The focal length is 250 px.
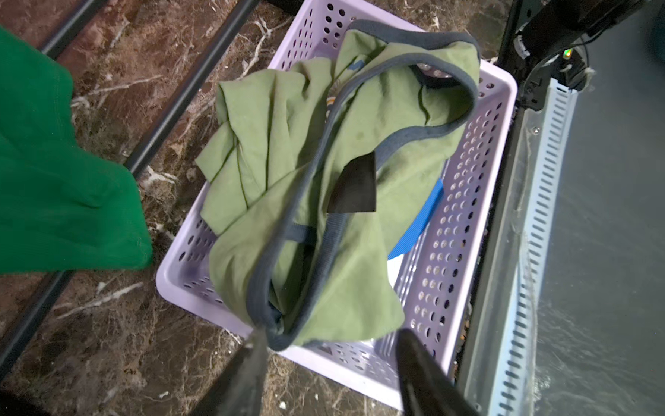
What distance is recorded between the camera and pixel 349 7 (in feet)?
0.914

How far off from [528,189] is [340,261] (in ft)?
1.040

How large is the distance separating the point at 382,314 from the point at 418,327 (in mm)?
82

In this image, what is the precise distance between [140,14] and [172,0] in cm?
4.5

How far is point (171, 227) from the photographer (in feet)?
0.946

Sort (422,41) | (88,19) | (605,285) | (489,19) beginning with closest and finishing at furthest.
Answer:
(422,41) → (88,19) → (605,285) → (489,19)

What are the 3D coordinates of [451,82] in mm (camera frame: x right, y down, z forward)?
(119, -118, 249)

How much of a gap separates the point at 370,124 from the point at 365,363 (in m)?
0.210

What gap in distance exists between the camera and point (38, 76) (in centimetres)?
25.2

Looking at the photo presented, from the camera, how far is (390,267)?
31.1 centimetres

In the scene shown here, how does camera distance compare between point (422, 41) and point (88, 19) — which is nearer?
point (422, 41)

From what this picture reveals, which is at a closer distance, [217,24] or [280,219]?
[280,219]

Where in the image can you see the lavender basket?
[193, 290]

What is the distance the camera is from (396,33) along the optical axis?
0.271 m

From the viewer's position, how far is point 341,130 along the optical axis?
0.216 meters

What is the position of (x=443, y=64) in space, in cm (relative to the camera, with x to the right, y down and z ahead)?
(9.9, -12.1, 22.3)

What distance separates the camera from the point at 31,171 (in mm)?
183

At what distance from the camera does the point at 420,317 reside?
10.81 inches
